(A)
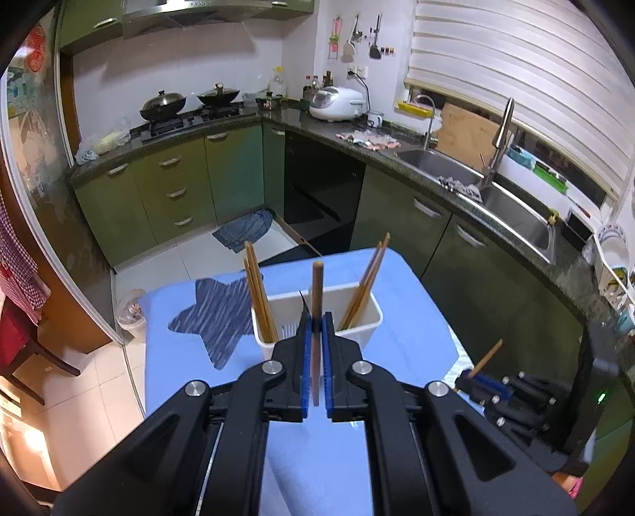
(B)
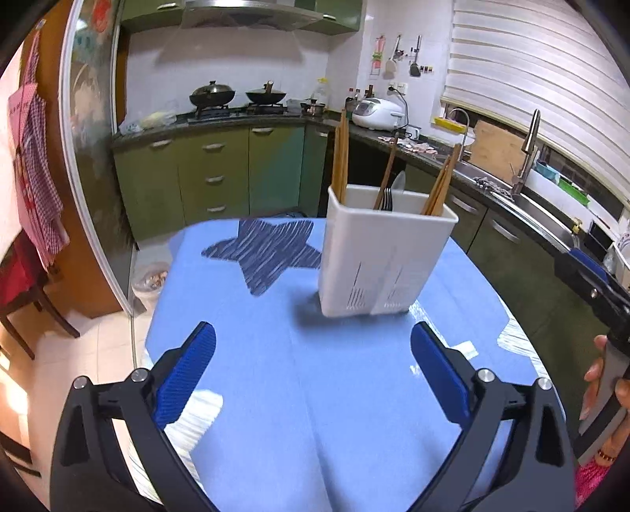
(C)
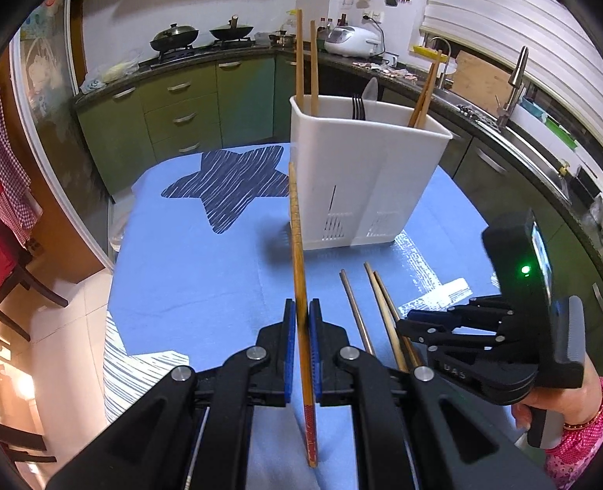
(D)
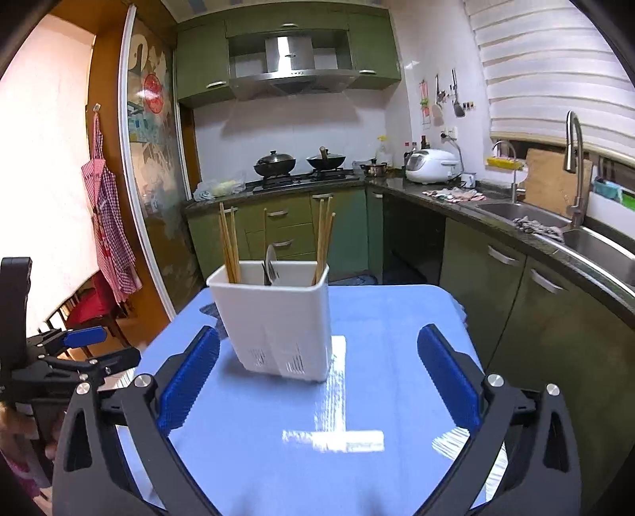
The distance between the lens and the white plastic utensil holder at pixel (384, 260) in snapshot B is 0.259m.
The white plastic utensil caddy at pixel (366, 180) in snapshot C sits 0.203m from the camera.
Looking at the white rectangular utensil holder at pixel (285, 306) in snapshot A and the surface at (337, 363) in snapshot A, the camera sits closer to the surface at (337, 363) in snapshot A.
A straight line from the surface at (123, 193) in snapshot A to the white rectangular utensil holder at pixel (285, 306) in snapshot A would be 1.436m long.
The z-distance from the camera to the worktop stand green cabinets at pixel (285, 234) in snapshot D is 1.725m.
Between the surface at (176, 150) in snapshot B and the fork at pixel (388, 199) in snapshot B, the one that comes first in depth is the fork at pixel (388, 199) in snapshot B.
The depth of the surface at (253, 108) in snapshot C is 1.452m.
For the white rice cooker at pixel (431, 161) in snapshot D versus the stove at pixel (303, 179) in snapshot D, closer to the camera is the white rice cooker.
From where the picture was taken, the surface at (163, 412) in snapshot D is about 0.056m away.
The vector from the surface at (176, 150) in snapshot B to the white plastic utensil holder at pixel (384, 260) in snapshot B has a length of 1.451m.
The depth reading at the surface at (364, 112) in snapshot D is 1.946m.
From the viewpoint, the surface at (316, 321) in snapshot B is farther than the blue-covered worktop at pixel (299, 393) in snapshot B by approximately 0.080m.
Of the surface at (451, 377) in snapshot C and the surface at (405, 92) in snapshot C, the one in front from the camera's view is the surface at (451, 377) in snapshot C.
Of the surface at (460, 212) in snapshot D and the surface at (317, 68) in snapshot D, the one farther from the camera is the surface at (317, 68) in snapshot D.
